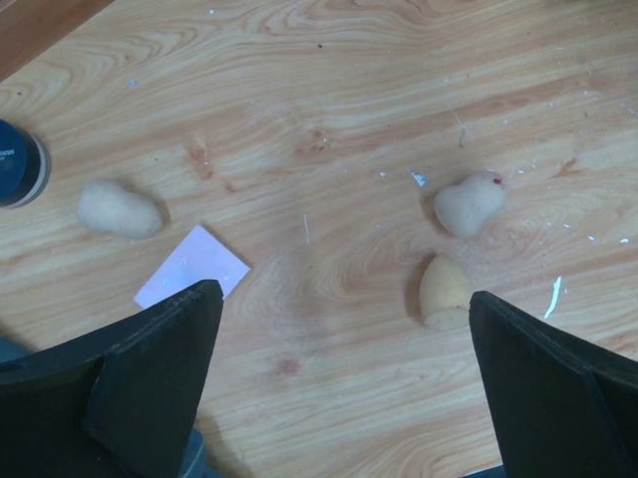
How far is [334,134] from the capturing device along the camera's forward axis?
1.084 ft

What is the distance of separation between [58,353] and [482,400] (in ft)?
0.99

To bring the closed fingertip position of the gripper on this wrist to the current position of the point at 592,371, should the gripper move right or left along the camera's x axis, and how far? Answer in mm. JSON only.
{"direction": "right", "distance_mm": 41}

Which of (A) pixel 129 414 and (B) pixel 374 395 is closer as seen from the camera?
(A) pixel 129 414

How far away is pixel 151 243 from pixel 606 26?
1.291 feet

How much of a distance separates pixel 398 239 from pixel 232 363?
6.12 inches

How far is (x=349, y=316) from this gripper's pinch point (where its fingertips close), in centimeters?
17.8

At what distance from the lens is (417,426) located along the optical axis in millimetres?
316

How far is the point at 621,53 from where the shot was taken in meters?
0.32

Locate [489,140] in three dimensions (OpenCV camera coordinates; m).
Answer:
(0.132, -0.076, 0.324)

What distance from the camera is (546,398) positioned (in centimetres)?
8.8

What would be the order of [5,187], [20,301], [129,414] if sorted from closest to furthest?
[129,414] < [5,187] < [20,301]

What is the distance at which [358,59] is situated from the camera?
1.091 ft

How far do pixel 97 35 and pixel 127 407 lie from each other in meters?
0.34

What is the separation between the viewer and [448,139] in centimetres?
32.6

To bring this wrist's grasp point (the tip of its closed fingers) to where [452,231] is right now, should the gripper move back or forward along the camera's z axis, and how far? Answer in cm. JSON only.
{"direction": "forward", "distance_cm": 15.4}

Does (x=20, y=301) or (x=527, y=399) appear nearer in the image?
(x=527, y=399)

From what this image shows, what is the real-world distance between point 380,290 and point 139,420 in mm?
243

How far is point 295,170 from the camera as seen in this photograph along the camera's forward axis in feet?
1.08

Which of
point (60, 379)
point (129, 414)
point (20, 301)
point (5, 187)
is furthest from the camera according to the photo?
point (20, 301)

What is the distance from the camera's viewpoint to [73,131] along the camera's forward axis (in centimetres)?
34.0

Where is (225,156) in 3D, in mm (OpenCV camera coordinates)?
(-70, -63, 333)

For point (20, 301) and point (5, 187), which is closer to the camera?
point (5, 187)

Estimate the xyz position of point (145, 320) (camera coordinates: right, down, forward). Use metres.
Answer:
(-0.042, 0.020, 0.108)

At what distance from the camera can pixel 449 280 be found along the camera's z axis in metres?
0.29

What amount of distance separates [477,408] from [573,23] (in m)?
0.31

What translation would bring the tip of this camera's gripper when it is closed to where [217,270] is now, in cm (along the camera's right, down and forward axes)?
(-8.2, 0.3, 16.9)
